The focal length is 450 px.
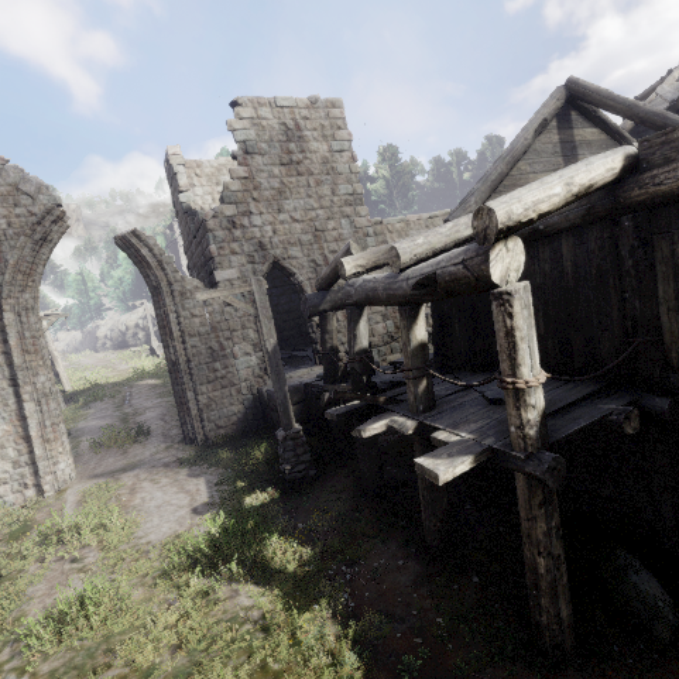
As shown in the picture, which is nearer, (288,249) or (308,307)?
(308,307)

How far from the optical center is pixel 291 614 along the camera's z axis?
6293mm

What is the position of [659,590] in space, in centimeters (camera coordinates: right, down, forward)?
(378, 294, 522)

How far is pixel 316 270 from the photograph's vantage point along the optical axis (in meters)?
16.2

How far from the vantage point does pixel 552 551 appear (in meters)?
4.88

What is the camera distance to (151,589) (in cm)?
774

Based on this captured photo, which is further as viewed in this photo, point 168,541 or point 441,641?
point 168,541

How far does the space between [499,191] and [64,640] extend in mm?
11349

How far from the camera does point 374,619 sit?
605cm

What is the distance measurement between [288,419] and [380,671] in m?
5.78

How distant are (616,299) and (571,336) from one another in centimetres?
97

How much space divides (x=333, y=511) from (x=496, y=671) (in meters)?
4.12

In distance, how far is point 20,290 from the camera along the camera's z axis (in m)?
12.7

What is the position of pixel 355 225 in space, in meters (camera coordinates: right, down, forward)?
(0.63, -4.37, 16.82)

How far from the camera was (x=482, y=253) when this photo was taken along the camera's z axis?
4.76 metres

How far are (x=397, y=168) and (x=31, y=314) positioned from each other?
46077mm

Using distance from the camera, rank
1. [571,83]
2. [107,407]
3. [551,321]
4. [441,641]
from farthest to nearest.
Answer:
1. [107,407]
2. [571,83]
3. [551,321]
4. [441,641]

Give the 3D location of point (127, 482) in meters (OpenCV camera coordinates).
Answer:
(-5.50, 3.69, 12.63)

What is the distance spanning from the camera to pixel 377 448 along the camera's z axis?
933cm

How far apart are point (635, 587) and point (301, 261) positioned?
1306 cm

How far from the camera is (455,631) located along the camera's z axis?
5.76 meters

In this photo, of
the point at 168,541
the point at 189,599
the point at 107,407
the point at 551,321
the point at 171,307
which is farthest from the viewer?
the point at 107,407
